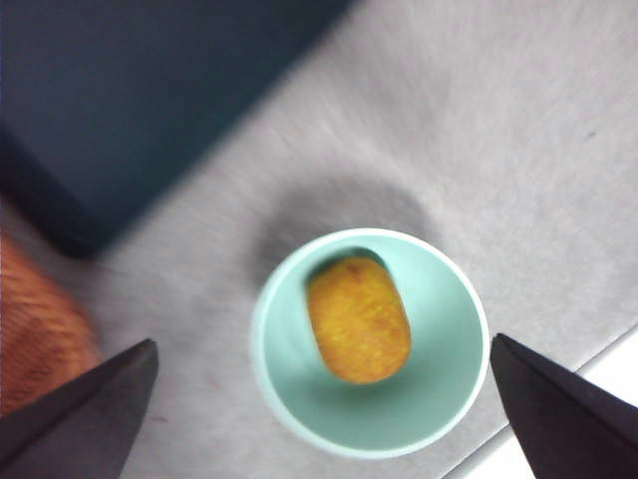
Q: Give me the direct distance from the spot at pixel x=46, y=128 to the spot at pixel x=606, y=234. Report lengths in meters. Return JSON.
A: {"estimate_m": 0.356}
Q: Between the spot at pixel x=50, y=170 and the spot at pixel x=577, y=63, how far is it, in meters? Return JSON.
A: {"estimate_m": 0.330}
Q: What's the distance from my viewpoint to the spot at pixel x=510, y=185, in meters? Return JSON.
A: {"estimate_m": 0.282}
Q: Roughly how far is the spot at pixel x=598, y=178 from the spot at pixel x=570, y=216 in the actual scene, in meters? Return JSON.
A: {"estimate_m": 0.028}
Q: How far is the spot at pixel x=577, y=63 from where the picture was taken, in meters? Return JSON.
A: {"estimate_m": 0.272}
